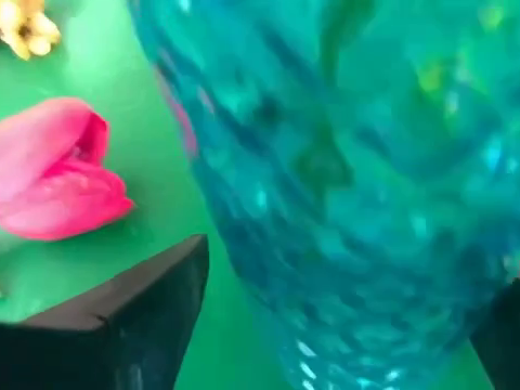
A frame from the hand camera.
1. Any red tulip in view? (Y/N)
Y
